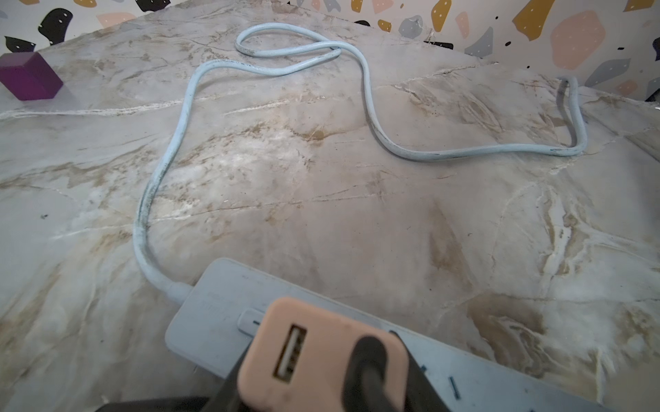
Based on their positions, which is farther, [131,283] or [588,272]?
[588,272]

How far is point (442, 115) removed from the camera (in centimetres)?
25.5

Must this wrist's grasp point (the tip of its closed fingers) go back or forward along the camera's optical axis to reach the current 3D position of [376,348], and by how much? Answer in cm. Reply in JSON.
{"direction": "back", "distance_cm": 3.4}

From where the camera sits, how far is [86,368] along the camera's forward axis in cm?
11.4

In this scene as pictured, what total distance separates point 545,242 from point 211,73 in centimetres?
36.3

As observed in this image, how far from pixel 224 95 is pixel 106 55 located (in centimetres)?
17.4

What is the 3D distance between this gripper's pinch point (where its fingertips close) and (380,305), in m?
0.06

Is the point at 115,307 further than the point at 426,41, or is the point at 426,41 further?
the point at 426,41

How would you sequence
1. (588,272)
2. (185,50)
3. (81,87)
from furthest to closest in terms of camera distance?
(185,50)
(81,87)
(588,272)

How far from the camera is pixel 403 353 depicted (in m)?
0.06

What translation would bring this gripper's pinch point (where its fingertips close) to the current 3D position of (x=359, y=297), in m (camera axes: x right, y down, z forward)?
(0.020, -0.003, 0.046)

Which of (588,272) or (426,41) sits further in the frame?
(426,41)

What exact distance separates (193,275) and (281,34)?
356 mm

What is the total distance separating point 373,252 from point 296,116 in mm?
157

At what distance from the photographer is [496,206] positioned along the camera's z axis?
0.618ft

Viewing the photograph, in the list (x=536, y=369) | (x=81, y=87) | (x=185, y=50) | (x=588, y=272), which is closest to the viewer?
(x=536, y=369)

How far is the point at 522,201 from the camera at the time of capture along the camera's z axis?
193 mm

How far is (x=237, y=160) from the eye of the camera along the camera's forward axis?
198 mm

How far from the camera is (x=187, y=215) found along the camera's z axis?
0.543 ft

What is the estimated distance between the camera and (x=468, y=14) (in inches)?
13.74

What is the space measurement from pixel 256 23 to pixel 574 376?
1.651ft

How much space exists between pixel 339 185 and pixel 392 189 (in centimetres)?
4.4

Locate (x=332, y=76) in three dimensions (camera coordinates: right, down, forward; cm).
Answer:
(0.9, -16.1, 28.8)

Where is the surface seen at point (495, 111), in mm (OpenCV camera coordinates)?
(197, -112, 268)

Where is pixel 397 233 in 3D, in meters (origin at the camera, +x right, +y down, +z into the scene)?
(0.052, 0.013, 0.168)

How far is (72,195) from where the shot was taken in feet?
0.56

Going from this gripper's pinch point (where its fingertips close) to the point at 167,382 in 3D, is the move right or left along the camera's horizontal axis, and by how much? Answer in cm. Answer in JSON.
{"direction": "left", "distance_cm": 7.7}
